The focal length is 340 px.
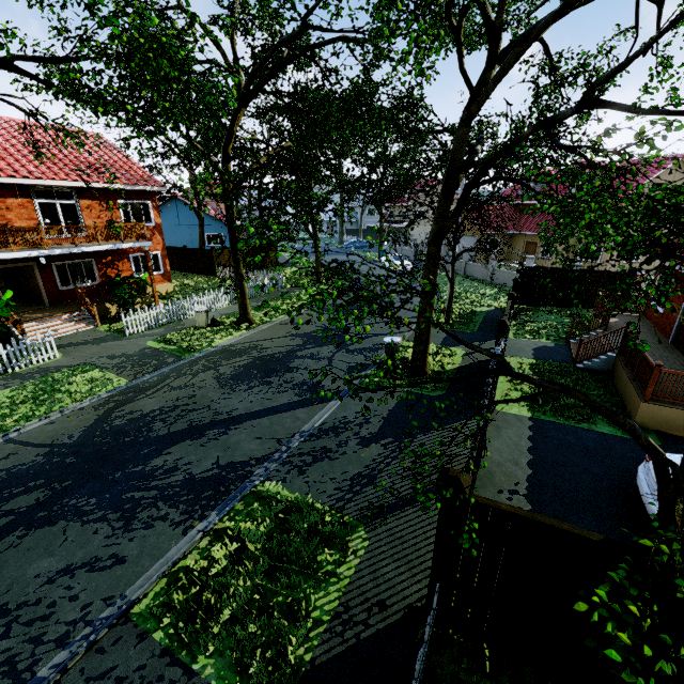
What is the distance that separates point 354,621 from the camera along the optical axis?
4.91m

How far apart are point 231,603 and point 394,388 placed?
4.38 meters

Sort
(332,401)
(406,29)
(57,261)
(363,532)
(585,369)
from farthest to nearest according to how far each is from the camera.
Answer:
(57,261), (585,369), (332,401), (406,29), (363,532)

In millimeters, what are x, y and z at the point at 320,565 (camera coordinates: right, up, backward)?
(-365, -3734, -5703)

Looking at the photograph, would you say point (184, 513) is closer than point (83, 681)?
No

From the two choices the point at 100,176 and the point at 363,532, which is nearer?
the point at 363,532

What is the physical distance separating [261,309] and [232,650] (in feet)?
56.3

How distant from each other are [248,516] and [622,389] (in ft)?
36.9

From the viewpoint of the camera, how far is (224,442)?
885 centimetres

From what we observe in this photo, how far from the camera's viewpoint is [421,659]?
3871 millimetres

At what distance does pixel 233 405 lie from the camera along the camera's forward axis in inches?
415

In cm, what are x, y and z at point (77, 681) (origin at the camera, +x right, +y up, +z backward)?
(-338, -434, -437)

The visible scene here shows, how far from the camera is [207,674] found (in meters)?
4.38

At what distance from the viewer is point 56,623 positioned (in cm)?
499

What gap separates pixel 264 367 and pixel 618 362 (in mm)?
12277

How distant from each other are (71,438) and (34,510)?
250 centimetres

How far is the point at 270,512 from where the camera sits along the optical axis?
264 inches

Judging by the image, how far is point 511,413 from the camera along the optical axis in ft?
32.4

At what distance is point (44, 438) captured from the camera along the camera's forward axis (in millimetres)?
9000

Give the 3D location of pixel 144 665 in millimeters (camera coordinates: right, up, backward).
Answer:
(-2590, -4247, -4492)

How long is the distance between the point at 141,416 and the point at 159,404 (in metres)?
0.68

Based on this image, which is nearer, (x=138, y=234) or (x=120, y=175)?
(x=138, y=234)

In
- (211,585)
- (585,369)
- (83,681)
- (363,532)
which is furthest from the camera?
(585,369)
